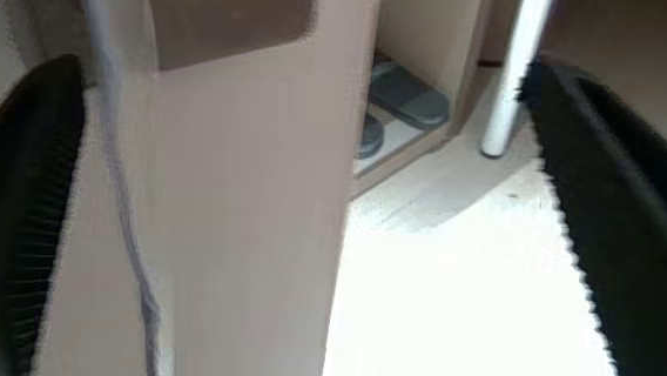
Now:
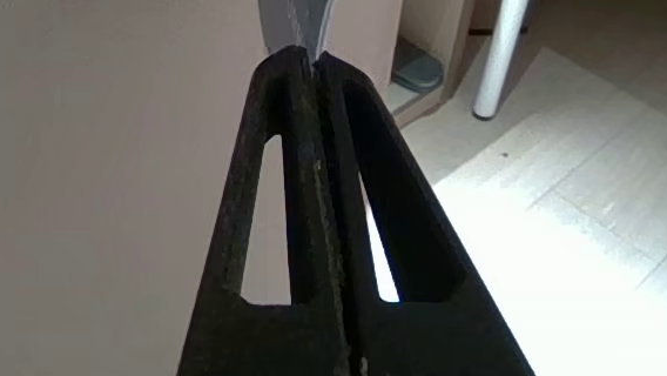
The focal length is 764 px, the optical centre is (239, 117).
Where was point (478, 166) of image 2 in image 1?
[485, 207]
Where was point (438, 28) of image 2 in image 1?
[445, 61]
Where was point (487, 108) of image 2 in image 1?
[495, 146]
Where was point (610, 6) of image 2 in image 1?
[627, 38]
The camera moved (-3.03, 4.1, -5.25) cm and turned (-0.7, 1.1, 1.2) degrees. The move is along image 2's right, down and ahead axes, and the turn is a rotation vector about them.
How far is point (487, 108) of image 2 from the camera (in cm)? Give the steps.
Same point in image 1: (495, 146)
Lens distortion: small
Corrected for the turn = (495, 146) rotated by (0.7, -1.1, -1.2) degrees = (479, 131)
Disparity in y = 131 - 108 = 23 px
Pixels from centre = 131 - 117 = 14 px
Depth = (focal length * move down - pixels from centre * move ahead) / disparity = (764 * 4.1 - 14 * (-5.25)) / 23 = (3132.4 - (-73.5)) / 23 = 3205.9 / 23 = 139.4 cm
